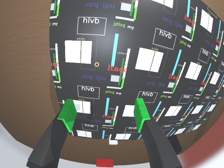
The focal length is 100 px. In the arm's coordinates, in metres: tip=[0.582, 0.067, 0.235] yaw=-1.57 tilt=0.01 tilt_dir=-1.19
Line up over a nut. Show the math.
Nut: at (96, 65)
Where the gripper would land: (107, 59)
Error right in the picture ≈ -0.033 m
Error up in the picture ≈ -0.016 m
Picture right, in the arm's axes = (cos(yaw), sin(yaw)) = (cos(-1.57), sin(-1.57)) = (0.001, -1.000)
Picture up, in the arm's axes = (-sin(yaw), cos(yaw)) = (1.000, 0.001)
Move = error right × picture right + error up × picture up = -0.033 × (0.001, -1.000) + (-0.016) × (1.000, 0.001) = (-0.016, 0.033) m
Goal = tip + move = (0.582, 0.067) + (-0.016, 0.033) = (0.566, 0.100) m
Distance to move = √((-0.016)² + 0.033²) = 0.037 m
Lined up already (within 0.02 m)? 0.037 ≥ 0.02, so no
